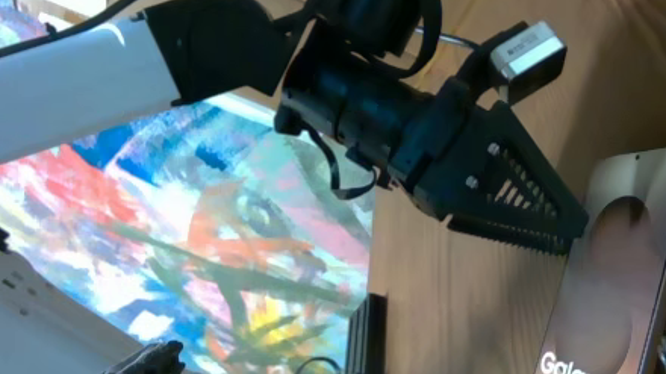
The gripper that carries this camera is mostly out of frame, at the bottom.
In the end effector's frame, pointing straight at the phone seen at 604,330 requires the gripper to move down.
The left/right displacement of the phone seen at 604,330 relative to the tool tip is 99 millimeters right.
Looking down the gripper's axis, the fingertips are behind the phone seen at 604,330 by 124 millimeters.
